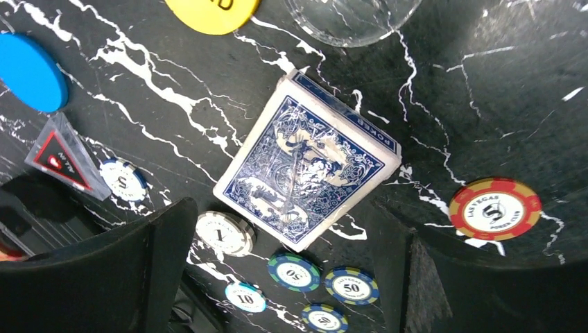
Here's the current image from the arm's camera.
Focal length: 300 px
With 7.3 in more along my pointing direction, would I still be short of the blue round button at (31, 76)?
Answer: Nope
